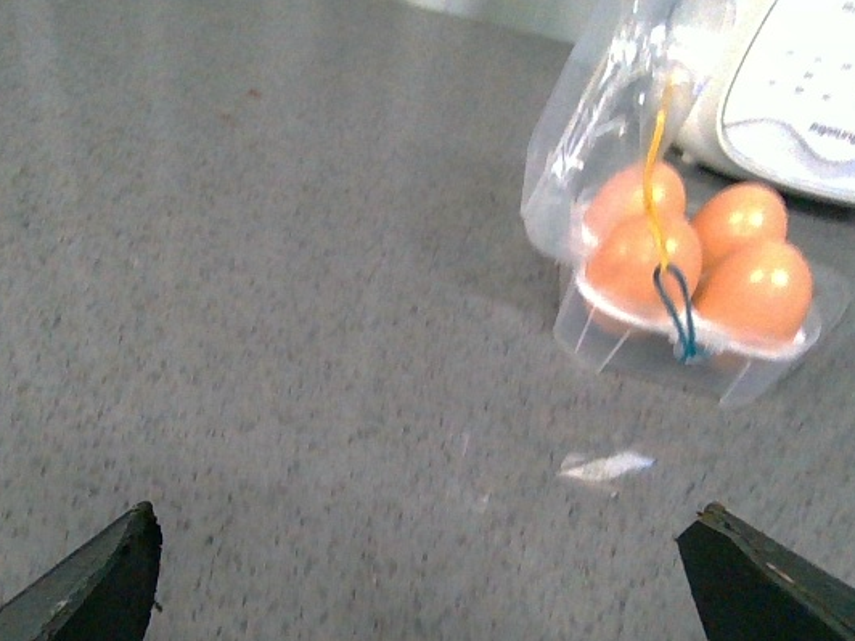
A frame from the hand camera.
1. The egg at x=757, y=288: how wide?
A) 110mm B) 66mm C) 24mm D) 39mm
D)
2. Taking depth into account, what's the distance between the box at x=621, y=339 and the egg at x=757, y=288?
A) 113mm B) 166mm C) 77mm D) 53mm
D)
